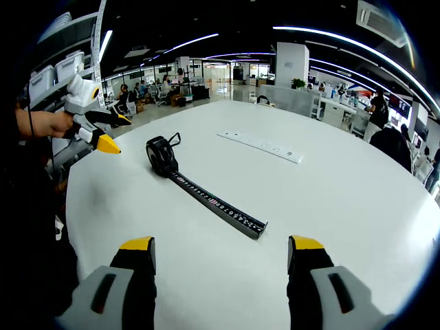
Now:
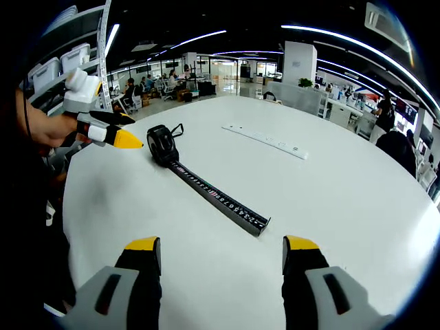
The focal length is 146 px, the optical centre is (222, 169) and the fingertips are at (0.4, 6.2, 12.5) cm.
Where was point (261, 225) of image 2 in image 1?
[259, 229]
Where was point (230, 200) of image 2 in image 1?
[230, 207]
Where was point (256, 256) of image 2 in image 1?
[255, 258]
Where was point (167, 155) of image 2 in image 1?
[167, 166]
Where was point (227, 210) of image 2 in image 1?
[227, 217]
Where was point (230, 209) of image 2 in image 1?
[230, 215]
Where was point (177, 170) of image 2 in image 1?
[177, 180]
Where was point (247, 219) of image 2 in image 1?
[246, 224]
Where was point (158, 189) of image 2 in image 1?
[160, 198]
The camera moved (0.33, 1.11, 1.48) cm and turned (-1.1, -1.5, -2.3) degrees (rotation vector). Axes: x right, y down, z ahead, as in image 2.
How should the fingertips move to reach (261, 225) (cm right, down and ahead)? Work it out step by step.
Same point in image 1: (259, 229)
Lens distortion: small
Without the rotation = (259, 229) rotated by (1.1, 1.5, 2.3) degrees = (260, 228)
Shift in y = 228 - 225 = 3 px, too small to triangulate
Depth by eye ≈ 18.7 cm
Right of the camera ≈ 5.4 cm
Down from the camera ≈ 7.8 cm
Offset = (right, down, depth) - fingertips = (5.4, 7.8, 18.7) - (0.4, 6.2, 12.5) = (5.0, 1.6, 6.2) cm
Would closing now pinch that exact spot? no
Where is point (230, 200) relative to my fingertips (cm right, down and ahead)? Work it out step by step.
Same point in image 1: (230, 207)
Lens distortion: small
Without the rotation = (230, 207) rotated by (1.1, 1.5, 2.3) degrees = (232, 204)
Shift in y = 204 - 200 = 4 px, too small to triangulate
Depth by eye ≈ 22.8 cm
Right of the camera ≈ 1.3 cm
Down from the camera ≈ 5.0 cm
Offset = (right, down, depth) - fingertips = (1.3, 5.0, 22.8) - (0.4, 6.2, 12.5) = (0.9, -1.2, 10.3) cm
Would closing now pinch that exact spot? no
